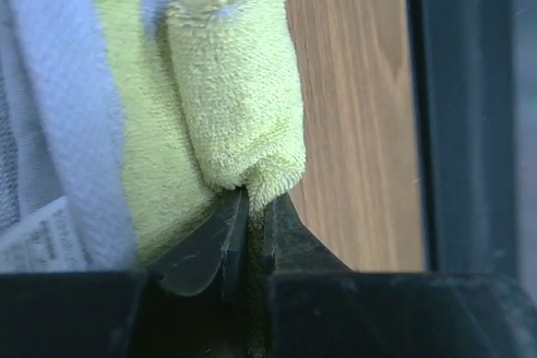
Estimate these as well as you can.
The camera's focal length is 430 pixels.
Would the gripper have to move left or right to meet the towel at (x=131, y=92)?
left
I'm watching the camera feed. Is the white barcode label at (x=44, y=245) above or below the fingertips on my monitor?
below
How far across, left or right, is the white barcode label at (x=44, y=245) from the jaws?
left 49mm
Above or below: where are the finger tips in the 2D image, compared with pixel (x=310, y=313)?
above
